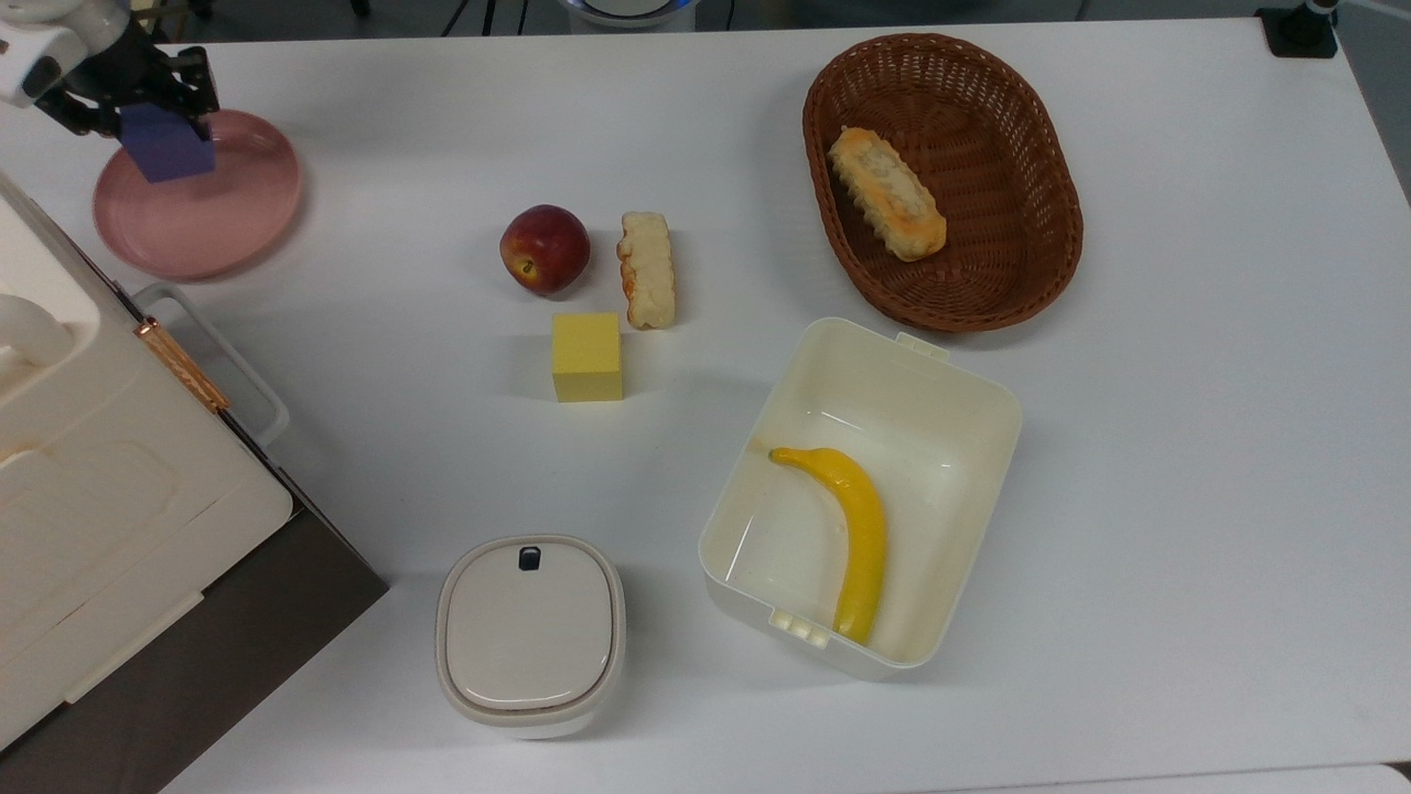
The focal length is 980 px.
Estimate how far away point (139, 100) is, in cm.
84.4
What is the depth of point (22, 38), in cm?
69.6
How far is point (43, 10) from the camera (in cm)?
68.5
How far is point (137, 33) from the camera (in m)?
0.776
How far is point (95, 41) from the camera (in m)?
0.729
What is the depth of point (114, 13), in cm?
73.0
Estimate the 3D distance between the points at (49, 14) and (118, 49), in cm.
6.8
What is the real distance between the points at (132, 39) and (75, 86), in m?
0.062
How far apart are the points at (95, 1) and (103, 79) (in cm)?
8.1
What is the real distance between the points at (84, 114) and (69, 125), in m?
0.017
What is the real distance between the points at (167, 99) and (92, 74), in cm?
8.0
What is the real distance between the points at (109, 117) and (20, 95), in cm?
14.1
